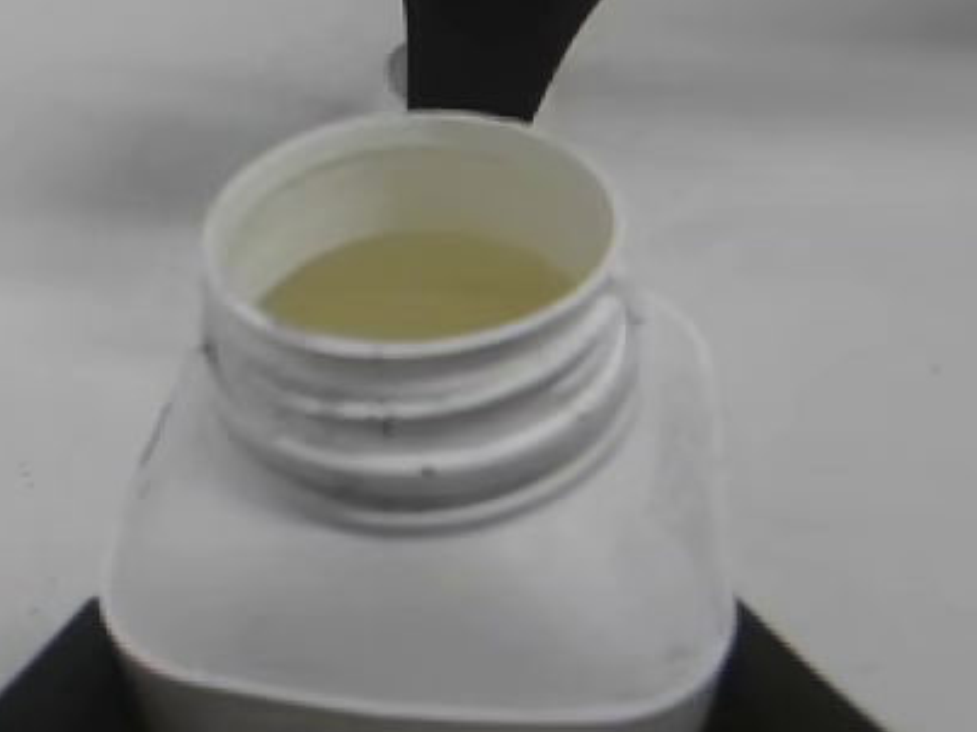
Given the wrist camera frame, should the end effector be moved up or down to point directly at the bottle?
Up

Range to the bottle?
0.100 m

